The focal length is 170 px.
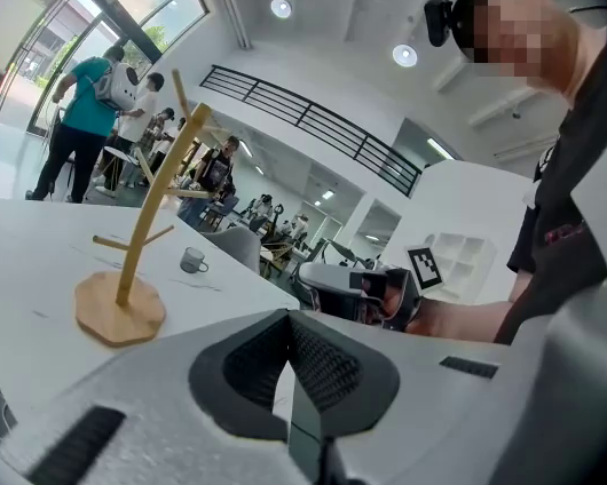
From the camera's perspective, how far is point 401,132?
3485 mm

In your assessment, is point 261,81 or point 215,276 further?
point 261,81

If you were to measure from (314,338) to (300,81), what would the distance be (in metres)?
4.88

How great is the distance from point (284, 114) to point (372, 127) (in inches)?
81.21

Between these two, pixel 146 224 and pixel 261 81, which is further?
pixel 261 81

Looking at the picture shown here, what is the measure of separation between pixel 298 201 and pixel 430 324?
199.90 inches

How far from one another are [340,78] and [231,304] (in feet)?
16.25

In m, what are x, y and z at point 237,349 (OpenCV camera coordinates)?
(-0.026, 0.045, 0.064)

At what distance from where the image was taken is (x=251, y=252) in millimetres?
1197

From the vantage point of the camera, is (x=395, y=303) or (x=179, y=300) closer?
(x=395, y=303)

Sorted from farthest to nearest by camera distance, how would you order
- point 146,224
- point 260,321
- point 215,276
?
point 215,276 > point 146,224 > point 260,321

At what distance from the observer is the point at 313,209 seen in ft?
16.54

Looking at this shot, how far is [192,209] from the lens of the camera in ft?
6.83

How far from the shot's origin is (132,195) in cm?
208.7

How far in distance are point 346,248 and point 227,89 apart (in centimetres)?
474.3

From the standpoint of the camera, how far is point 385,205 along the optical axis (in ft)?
11.82

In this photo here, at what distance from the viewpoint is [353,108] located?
3.25 meters

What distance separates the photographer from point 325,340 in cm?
7.7

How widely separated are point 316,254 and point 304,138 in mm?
2529

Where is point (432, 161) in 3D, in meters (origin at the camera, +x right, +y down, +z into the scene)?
(3.357, -1.975, 3.643)

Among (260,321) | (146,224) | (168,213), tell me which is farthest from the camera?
(168,213)

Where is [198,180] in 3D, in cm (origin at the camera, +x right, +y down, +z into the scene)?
(-134.1, -78.8, 189.0)

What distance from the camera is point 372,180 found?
3538 mm
